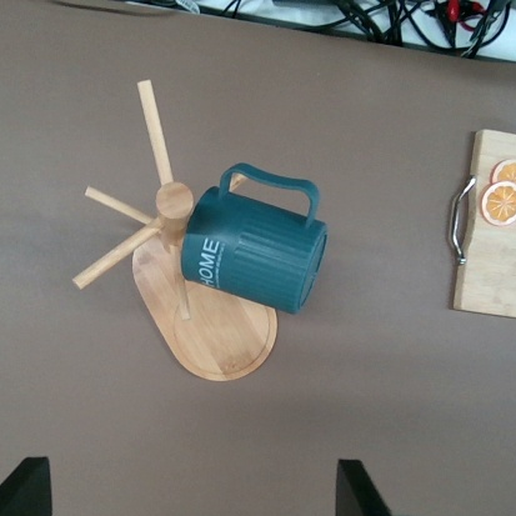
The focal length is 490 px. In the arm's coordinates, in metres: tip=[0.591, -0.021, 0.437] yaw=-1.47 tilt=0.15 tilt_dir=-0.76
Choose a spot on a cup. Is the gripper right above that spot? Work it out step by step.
Cup: at (255, 258)
Spot straight below the gripper: (176, 359)
Error right in the image: about 0.057 m
Error up in the image: about 0.098 m
Image right, in the arm's axes = (cos(yaw), sin(yaw)) = (cos(-1.47), sin(-1.47)) = (0.101, -0.995)
Image up, in the arm's axes = (-sin(yaw), cos(yaw)) = (0.995, 0.101)
Move = error right * image right + error up * image up = 0.057 * (0.101, -0.995) + 0.098 * (0.995, 0.101) = (0.103, -0.047) m
New position = tip + move = (0.591, -0.021) + (0.103, -0.047) = (0.694, -0.068) m
Distance to move = sqrt(0.103^2 + (-0.047)^2) = 0.113 m
Lined up (within 0.02 m)? 0.113 >= 0.02, so no
